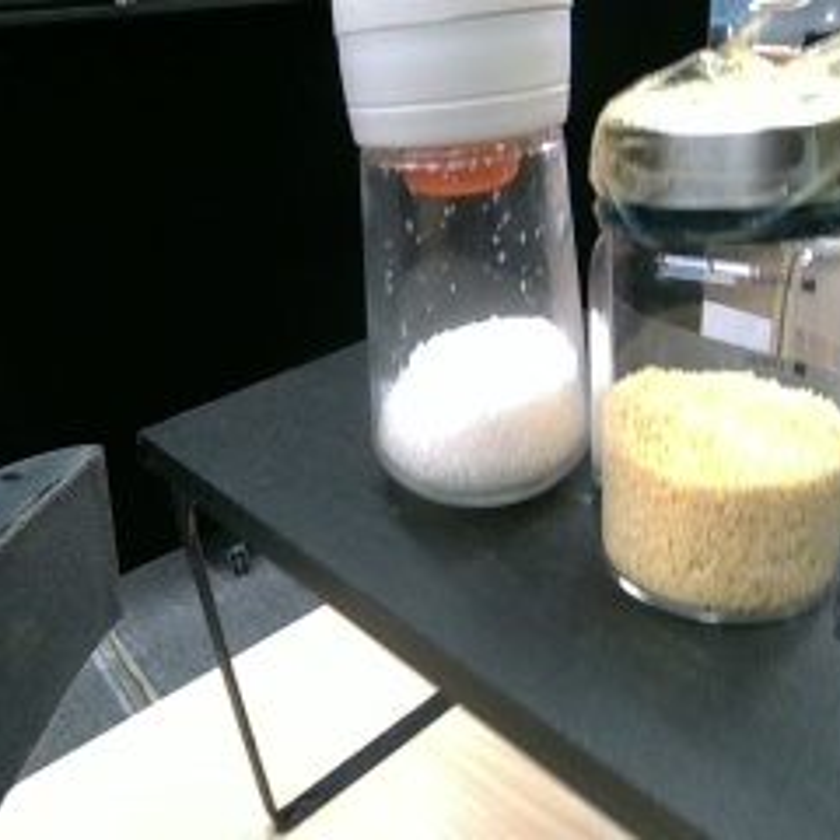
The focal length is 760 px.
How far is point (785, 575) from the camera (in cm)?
16.3
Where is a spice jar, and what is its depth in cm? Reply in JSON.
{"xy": [449, 64], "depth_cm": 16.8}
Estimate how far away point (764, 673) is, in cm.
15.6
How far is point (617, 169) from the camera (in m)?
0.145
